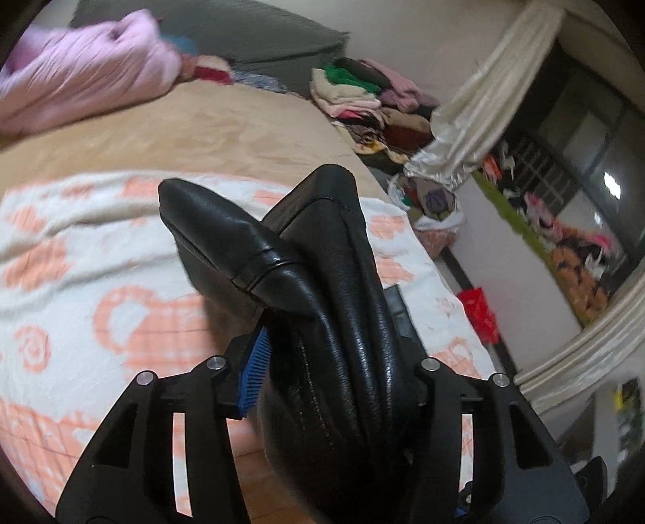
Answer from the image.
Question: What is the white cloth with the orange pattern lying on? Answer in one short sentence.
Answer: It is lying on the bed, over the tan sheet.

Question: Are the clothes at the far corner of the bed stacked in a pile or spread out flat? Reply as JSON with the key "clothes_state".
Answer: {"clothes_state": "stacked in a pile"}

Question: Please report the distance between the lens and the pale curtain seen at column 483, row 88. (in inches)
Answer: 47.5

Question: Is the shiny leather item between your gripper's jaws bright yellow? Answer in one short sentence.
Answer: No, the shiny leather item between your jaws is black.

